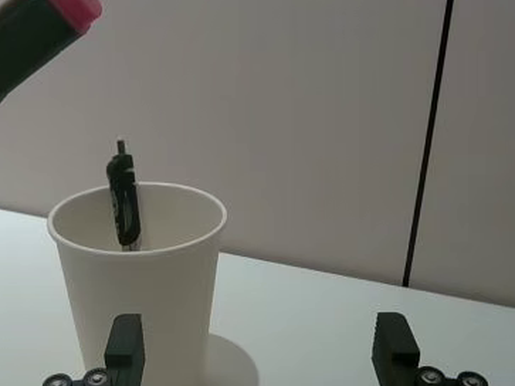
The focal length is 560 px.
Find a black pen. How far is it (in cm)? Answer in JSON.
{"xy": [122, 179], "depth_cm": 30.5}
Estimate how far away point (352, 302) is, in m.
0.41
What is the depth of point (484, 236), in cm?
40.6
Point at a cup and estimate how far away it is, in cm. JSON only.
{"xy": [162, 281], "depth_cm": 25.1}
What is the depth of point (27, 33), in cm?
10.4
